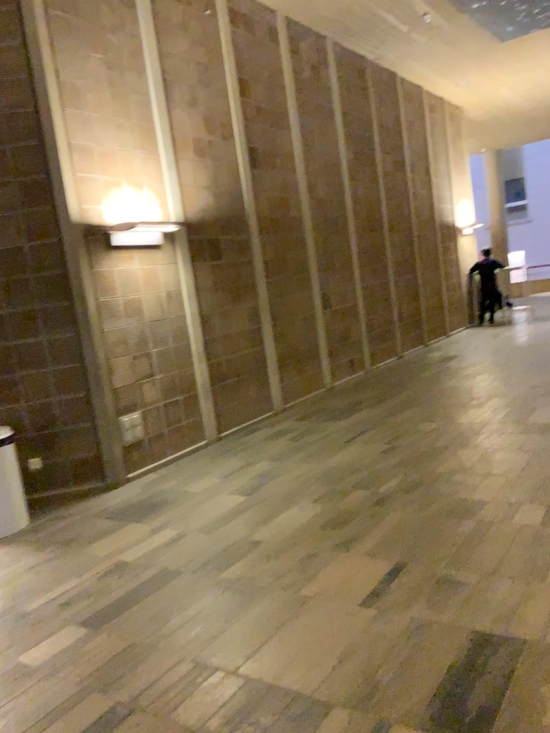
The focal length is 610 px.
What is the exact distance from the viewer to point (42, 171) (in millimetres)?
4742

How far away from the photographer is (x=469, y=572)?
9.36ft

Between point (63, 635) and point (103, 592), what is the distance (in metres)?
0.39

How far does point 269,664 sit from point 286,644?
0.14 m

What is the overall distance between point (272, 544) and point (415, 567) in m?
0.87

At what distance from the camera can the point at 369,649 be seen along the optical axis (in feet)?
7.82

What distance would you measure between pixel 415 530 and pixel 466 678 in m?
1.28

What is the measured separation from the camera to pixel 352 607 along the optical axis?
8.91 feet

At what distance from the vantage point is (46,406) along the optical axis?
4.80 meters

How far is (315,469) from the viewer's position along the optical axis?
4785 millimetres

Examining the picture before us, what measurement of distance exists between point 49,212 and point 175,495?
2424 mm

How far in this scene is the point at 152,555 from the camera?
11.8 ft

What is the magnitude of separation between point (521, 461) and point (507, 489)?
1.84ft

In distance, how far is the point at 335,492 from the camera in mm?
4215

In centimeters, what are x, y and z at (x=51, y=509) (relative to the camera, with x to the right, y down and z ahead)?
(-171, 116, 468)

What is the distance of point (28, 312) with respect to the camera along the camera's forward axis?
15.5ft

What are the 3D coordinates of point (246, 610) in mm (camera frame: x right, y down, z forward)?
(-127, 1166, 2820)

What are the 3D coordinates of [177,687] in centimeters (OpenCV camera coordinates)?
(-37, 125, 232)
